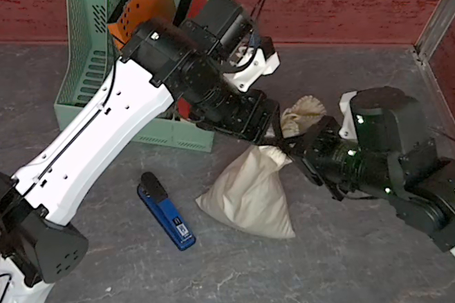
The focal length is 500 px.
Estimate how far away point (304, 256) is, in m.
0.91
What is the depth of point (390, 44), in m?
1.25
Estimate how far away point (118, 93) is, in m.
0.52
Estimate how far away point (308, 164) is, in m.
0.62
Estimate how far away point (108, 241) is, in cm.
92.0
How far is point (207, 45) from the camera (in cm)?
57.5
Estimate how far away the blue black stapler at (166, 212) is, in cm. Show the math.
Actual size ≈ 15.3 cm
Opposite edges: (140, 180), (193, 245)
Size in pixels = √((193 - 140)² + (245 - 180)²) = 84 px
Depth = focal length · actual size / size in pixels = 500 · 15.3 / 84 = 91.1 cm
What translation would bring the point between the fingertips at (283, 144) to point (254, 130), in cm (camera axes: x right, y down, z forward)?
-5.7, -2.6, -8.2
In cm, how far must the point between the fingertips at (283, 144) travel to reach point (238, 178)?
10.8
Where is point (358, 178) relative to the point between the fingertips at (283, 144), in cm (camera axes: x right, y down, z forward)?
5.2, 2.4, -14.8
